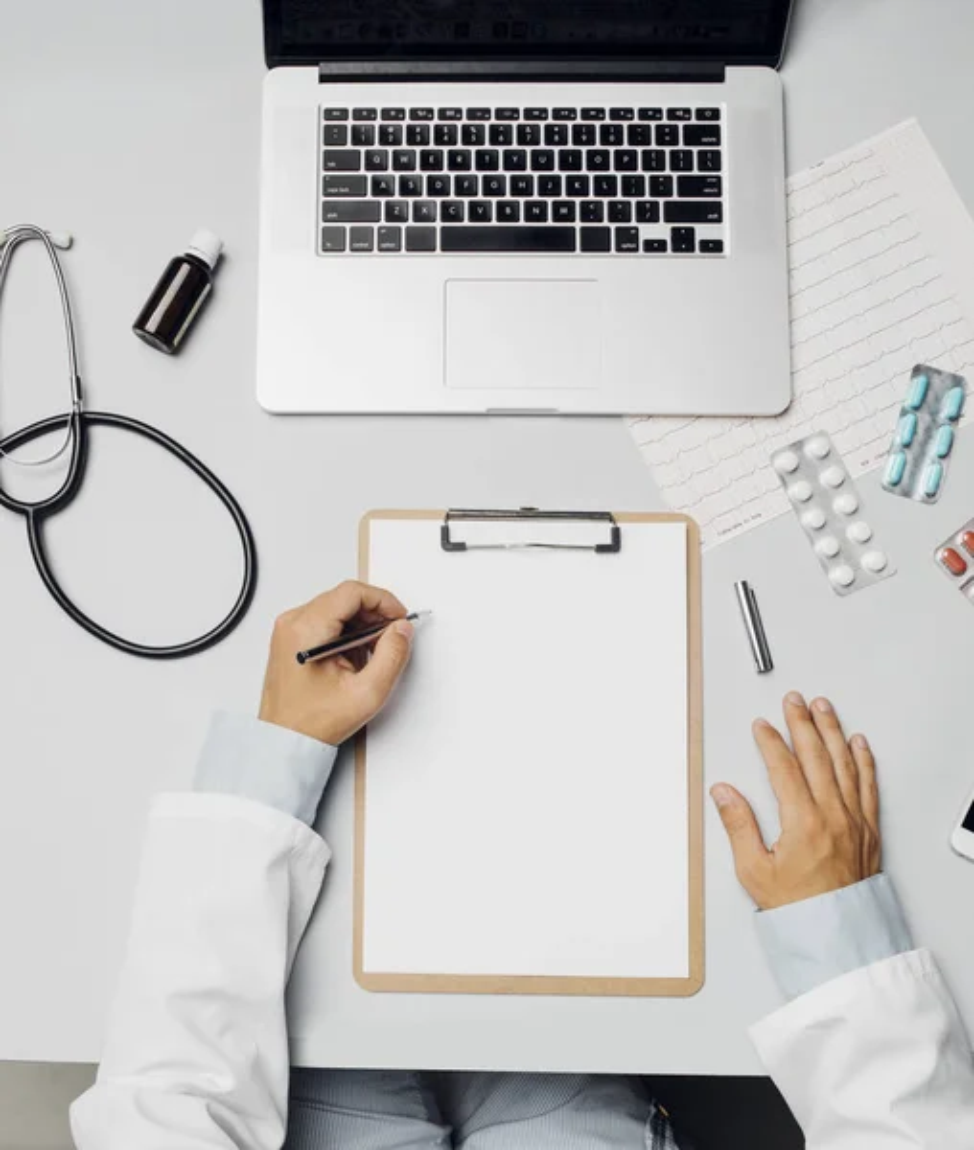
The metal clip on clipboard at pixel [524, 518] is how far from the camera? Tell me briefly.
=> The z-distance from the camera to the metal clip on clipboard at pixel [524, 518] is 115.1cm.
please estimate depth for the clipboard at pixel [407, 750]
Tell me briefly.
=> The range from the camera to the clipboard at pixel [407, 750] is 113.8cm.
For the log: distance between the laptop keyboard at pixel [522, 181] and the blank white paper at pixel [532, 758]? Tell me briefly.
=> Straight-line distance, the laptop keyboard at pixel [522, 181] to the blank white paper at pixel [532, 758]: 38.4cm.
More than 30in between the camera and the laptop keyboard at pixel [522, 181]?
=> Yes
